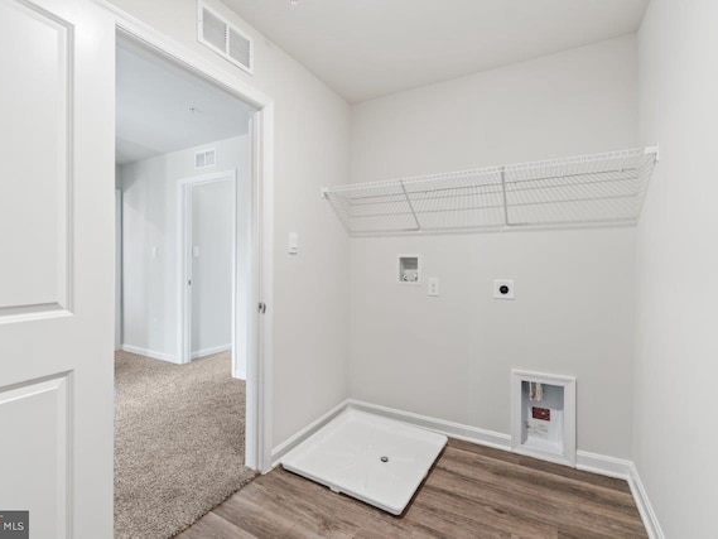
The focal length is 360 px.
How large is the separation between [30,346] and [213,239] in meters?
3.67

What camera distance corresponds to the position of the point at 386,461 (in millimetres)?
2092

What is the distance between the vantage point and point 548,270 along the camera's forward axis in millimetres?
2190

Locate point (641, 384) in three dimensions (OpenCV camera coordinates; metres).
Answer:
(1.41, 0.57, 1.85)

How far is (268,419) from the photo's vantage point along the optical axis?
203 cm

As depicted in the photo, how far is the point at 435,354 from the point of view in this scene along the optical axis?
8.26ft

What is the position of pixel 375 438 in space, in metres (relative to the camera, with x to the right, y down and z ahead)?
(0.10, 1.10, 2.35)

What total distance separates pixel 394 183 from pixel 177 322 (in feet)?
9.91

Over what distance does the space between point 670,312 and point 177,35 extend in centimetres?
232

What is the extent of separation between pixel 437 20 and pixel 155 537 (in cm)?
277

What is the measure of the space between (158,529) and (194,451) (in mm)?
662

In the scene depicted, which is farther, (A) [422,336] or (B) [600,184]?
(A) [422,336]

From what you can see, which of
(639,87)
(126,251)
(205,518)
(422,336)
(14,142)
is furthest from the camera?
(126,251)

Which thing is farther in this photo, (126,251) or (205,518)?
(126,251)

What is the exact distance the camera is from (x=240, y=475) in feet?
6.45

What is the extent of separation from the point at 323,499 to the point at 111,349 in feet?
4.14

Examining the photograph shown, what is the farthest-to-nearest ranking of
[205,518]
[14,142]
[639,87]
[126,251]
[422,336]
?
[126,251]
[422,336]
[639,87]
[205,518]
[14,142]

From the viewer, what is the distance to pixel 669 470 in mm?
1440

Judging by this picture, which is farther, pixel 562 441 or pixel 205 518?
pixel 562 441

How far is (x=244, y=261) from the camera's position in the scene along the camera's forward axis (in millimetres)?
3658

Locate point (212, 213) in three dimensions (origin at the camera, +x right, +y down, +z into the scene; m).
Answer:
(-1.88, -0.71, 4.54)

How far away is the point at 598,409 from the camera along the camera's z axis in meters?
2.08

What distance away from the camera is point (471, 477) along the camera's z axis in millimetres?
1998
